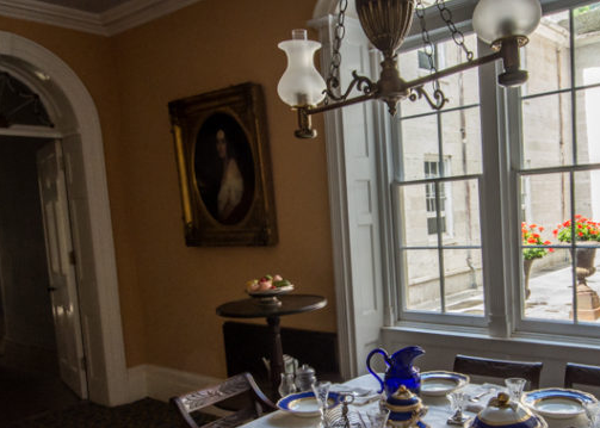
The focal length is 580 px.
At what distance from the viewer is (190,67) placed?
15.0 ft

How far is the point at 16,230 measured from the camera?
7.54m

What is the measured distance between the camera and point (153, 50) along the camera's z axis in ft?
16.0

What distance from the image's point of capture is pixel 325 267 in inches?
149

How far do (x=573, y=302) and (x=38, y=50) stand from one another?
4.26 meters

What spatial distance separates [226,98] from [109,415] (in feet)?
8.80

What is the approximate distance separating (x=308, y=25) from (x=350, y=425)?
260 cm

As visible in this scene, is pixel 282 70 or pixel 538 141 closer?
pixel 538 141

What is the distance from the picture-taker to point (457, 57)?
3544mm

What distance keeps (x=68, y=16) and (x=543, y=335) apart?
4.30 meters

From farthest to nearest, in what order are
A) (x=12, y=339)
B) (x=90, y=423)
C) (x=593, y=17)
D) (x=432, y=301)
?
1. (x=12, y=339)
2. (x=90, y=423)
3. (x=432, y=301)
4. (x=593, y=17)

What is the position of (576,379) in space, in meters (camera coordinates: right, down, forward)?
(1.11, 0.67, 2.16)

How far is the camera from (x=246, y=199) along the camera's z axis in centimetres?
421

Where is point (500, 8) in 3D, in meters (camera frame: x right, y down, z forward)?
(0.53, -0.53, 1.49)

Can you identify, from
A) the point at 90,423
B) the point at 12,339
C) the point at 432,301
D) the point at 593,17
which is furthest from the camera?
the point at 12,339

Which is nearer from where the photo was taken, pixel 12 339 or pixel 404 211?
pixel 404 211

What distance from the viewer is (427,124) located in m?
3.55

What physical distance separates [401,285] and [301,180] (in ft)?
3.15

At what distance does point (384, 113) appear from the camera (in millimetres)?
3705

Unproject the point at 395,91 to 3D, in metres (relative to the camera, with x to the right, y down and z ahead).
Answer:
(0.29, -0.36, 1.69)

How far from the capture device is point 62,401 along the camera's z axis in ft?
17.4

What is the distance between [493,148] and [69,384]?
4.47 meters
